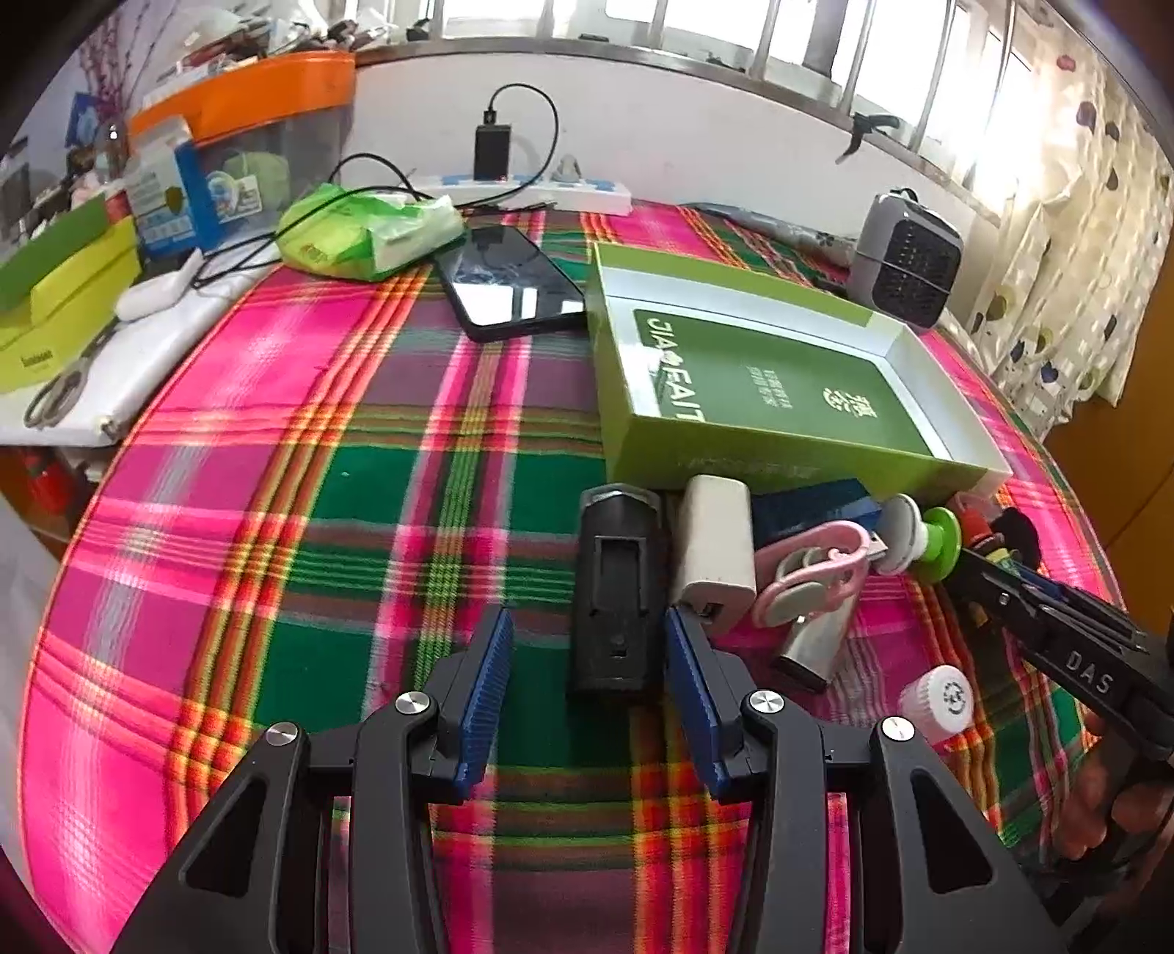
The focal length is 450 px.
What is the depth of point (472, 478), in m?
0.164
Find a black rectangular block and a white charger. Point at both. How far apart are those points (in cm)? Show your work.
Black rectangular block: pixel (616, 587), depth ≈ 12.4 cm
White charger: pixel (715, 547), depth ≈ 12.2 cm
Gap in the image plane ≈ 3.0 cm
Depth gap = 12.4 − 12.2 = 0.2 cm
Total distance = √(gap in the image plane² + depth gap²) = √(3.0² + 0.2²) = 3.0 cm
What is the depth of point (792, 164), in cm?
44.7
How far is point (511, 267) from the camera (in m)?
0.267
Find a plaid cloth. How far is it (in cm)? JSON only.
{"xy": [293, 514], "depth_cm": 14.3}
